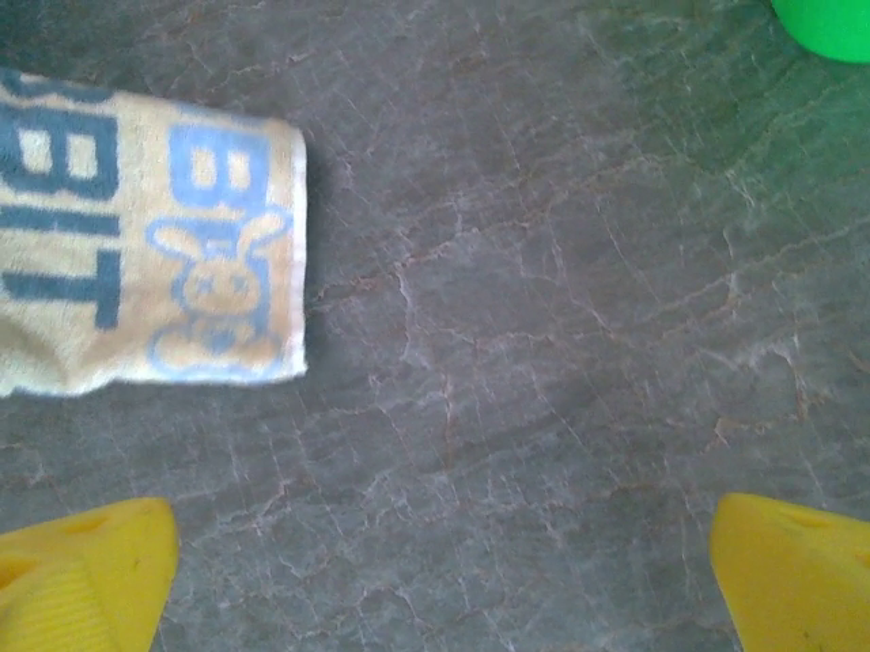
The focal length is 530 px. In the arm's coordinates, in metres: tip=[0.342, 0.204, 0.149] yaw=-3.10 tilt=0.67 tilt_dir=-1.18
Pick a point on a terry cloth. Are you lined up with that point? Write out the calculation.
Terry cloth: pixel (152, 213)
Where the gripper would land if it went straight down: (526, 458)
Offset right in the picture: about -0.150 m
Offset up in the picture: about 0.102 m
Picture right, in the arm's axes = (cos(yaw), sin(yaw)) = (cos(-3.10), sin(-3.10)) = (-0.999, -0.042)
Picture up, in the arm's axes = (-sin(yaw), cos(yaw)) = (0.042, -0.999)
Move = offset right * picture right + offset up * picture up = -0.150 * (-0.999, -0.042) + 0.102 * (0.042, -0.999) = (0.154, -0.096) m
Target = tip + move = (0.342, 0.204) + (0.154, -0.096) = (0.496, 0.108) m
Distance to move = sqrt(0.154^2 + (-0.096)^2) = 0.181 m
Lined up (within 0.02 m)? 0.181 >= 0.02, so no
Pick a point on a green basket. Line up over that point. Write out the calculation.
Green basket: pixel (832, 27)
Where the gripper would land if it went straight down: (526, 458)
Offset right in the picture: about 0.119 m
Offset up in the picture: about 0.157 m
Picture right, in the arm's axes = (cos(yaw), sin(yaw)) = (cos(-3.10), sin(-3.10)) = (-0.999, -0.042)
Picture up, in the arm's axes = (-sin(yaw), cos(yaw)) = (0.042, -0.999)
Move = offset right * picture right + offset up * picture up = 0.119 * (-0.999, -0.042) + 0.157 * (0.042, -0.999) = (-0.112, -0.162) m
Target = tip + move = (0.342, 0.204) + (-0.112, -0.162) = (0.230, 0.042) m
Distance to move = sqrt((-0.112)^2 + (-0.162)^2) = 0.197 m
Lined up already (within 0.02 m)? 0.197 >= 0.02, so no
